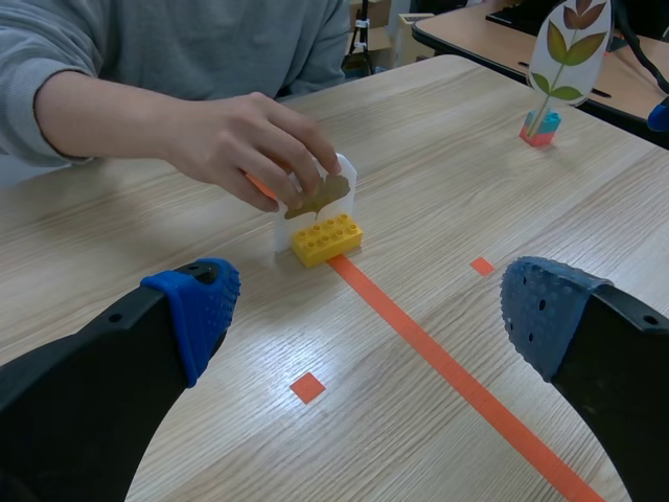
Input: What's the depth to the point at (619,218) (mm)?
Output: about 485 millimeters
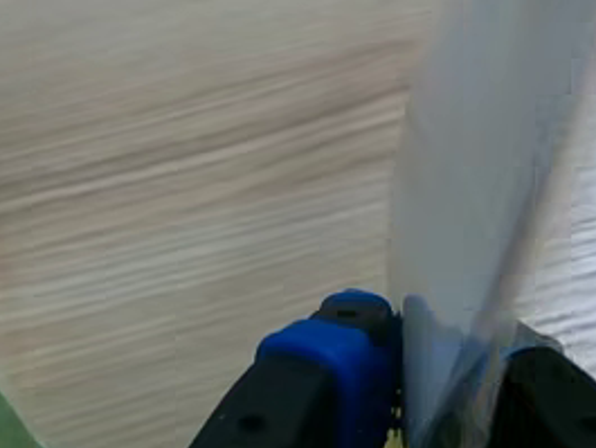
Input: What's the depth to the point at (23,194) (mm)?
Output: about 229 millimeters
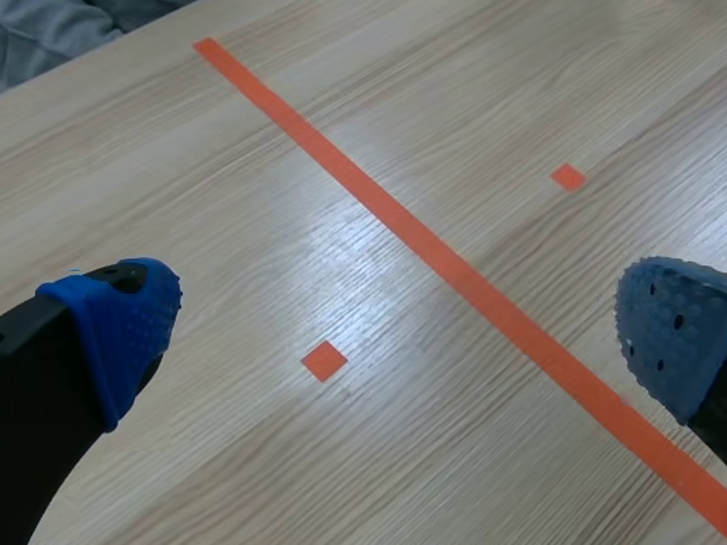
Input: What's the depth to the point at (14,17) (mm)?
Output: about 568 millimeters
